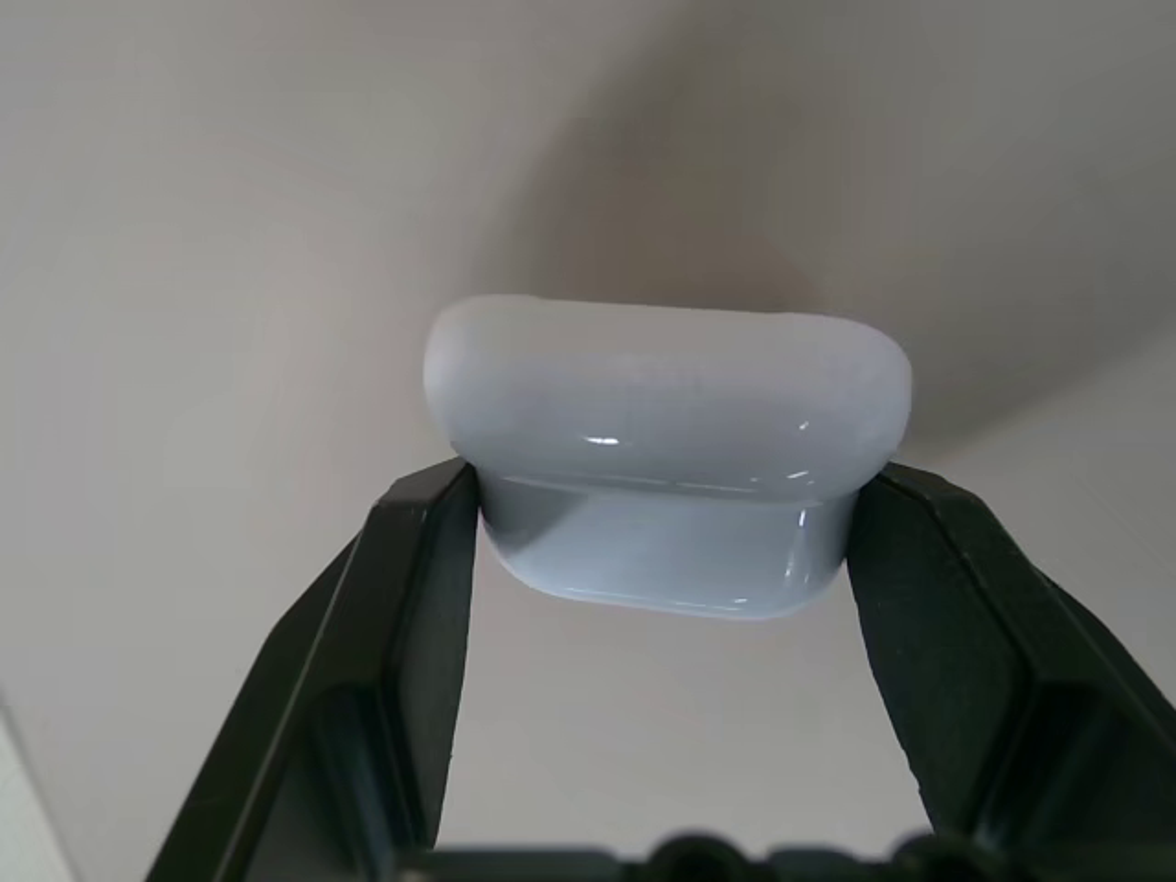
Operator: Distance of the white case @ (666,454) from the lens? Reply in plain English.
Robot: The white case @ (666,454) has a depth from the camera of 8.0 centimeters.
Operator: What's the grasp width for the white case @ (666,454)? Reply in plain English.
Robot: A grasp on the white case @ (666,454) requires a jaw opening of about 4.9 centimeters.
